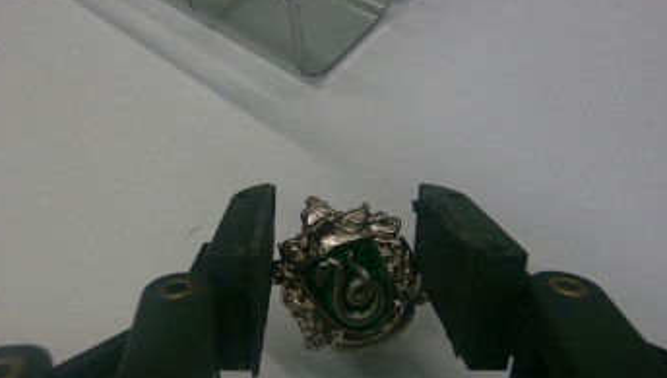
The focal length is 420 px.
Q1. I'd like the distance from the camera to the crest badge at (348,285).
a: 0.087 m
b: 0.183 m
A1. a

Q2. What's the range from the camera to the spot at pixel (189,22)?
a: 0.190 m
b: 0.126 m
A2. a

Q3. What's the distance between the crest badge at (348,285) and the spot at pixel (189,22)?
a: 0.079 m
b: 0.312 m
c: 0.157 m
d: 0.620 m
A3. c

Q4. Compute the norm of the vector from the spot at pixel (512,167) to the spot at pixel (396,148).
a: 0.039 m
b: 0.018 m
A4. a

Q5. which is nearer, the spot at pixel (282,206) or the spot at pixel (76,115)
a: the spot at pixel (282,206)
b: the spot at pixel (76,115)
A5. a

Q6. From this vantage point, how far off is the spot at pixel (326,8)?
a: 0.087 m
b: 0.052 m
c: 0.239 m
d: 0.144 m
A6. d

Q7. Checking: how far is the spot at pixel (223,202) from my camera right now?
a: 0.144 m
b: 0.256 m
A7. a

